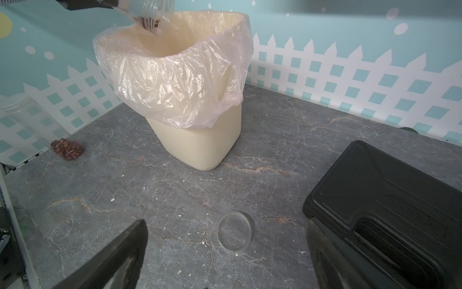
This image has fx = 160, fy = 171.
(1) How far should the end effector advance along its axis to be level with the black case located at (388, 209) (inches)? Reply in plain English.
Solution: In the pointing direction, the distance still to close between the jaws and the black case located at (388, 209) is 4.6 inches.
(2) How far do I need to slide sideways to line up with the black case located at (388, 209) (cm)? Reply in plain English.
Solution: Compared with the fingertips, the black case located at (388, 209) sits off to the side by 24.7 centimetres to the right.
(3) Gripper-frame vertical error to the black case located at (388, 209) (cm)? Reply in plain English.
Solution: The up/down move of the end effector in its own frame that lines it up with the black case located at (388, 209) is 11.2 centimetres down.
